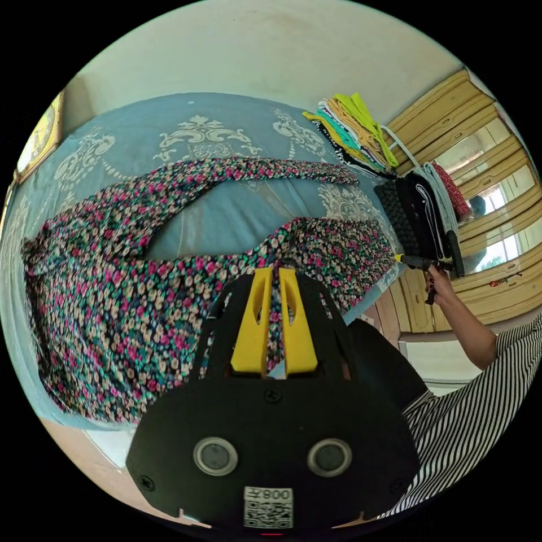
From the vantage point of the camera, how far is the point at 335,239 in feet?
1.615

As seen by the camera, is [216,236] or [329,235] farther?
[329,235]

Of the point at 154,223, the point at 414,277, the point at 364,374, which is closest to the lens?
the point at 154,223

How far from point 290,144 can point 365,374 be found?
98.2 centimetres

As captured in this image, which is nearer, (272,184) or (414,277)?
(272,184)

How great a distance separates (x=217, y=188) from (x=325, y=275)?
402 millimetres

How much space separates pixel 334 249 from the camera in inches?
18.79

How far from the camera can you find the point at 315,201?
0.543 meters

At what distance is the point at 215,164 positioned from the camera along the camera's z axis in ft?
1.272

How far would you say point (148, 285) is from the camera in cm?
27.4

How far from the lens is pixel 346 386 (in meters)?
0.049

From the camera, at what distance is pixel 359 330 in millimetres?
485

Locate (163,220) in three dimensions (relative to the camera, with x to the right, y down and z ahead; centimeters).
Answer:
(-27.1, -13.7, 32.2)

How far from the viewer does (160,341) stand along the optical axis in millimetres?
263

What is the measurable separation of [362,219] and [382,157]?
569mm

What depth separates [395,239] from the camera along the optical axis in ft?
2.460

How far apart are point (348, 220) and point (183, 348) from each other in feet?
2.322

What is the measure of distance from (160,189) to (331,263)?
20.87 inches

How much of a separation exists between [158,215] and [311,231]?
16.70 inches

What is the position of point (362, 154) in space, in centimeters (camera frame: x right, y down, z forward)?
(53.4, -72.6, 69.6)

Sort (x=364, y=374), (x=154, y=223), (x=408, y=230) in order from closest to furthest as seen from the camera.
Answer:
(x=154, y=223) → (x=364, y=374) → (x=408, y=230)

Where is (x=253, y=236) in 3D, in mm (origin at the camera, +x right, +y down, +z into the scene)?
(-53, -105, 415)

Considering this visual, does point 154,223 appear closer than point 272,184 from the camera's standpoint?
Yes
